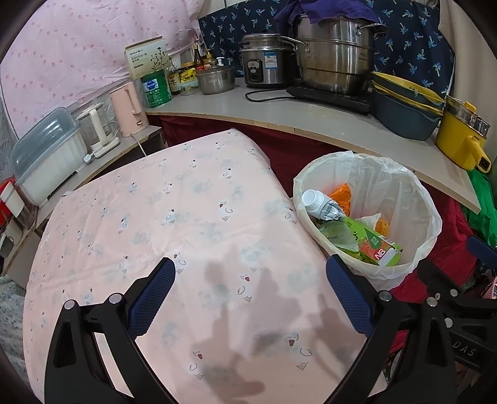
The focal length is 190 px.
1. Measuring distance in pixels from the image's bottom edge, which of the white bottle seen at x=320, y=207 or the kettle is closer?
the white bottle
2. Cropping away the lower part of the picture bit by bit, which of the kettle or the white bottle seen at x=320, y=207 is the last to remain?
the kettle
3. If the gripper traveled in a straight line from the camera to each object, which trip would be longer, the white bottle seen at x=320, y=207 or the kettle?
the kettle
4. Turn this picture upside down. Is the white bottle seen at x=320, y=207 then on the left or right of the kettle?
left
